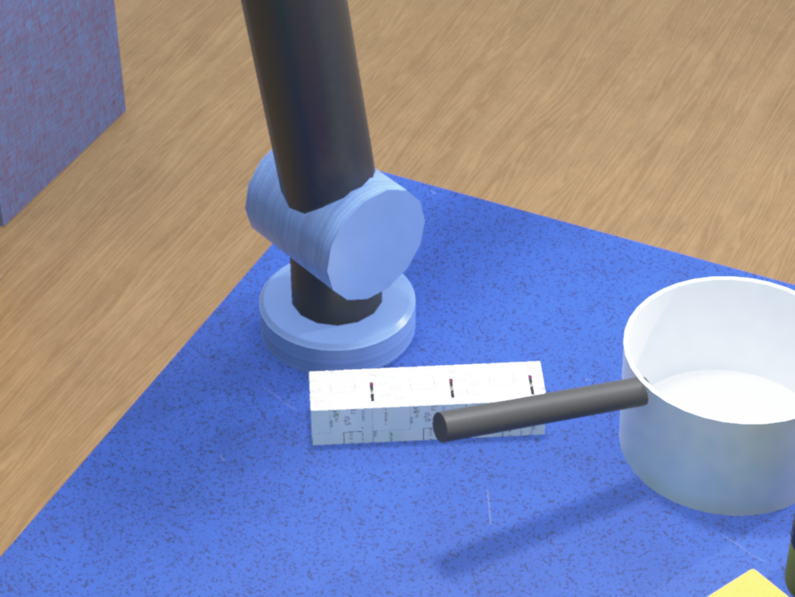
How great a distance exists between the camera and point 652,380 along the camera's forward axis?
5.264ft

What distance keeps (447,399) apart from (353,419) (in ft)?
0.244

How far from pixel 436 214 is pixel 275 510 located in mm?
392

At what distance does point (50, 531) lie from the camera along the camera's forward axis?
4.889ft

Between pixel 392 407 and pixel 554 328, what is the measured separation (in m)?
0.195

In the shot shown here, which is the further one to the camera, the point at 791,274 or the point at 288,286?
the point at 791,274

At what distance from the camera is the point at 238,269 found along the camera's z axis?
9.274ft

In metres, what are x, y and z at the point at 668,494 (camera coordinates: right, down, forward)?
(0.204, 0.147, 1.511)

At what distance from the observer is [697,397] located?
1.597 meters

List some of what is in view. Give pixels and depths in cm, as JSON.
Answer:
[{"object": "pot", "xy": [700, 369], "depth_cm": 162.2}]

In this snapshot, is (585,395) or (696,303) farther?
(696,303)

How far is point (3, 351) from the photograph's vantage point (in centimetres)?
269.2

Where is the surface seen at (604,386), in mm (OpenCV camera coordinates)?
(150, 64, 1462)

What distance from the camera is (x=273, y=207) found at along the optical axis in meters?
1.575

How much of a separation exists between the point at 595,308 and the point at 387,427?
0.240m

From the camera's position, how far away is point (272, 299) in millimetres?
1646

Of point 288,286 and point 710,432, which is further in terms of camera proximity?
point 288,286

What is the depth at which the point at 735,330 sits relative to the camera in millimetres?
1597
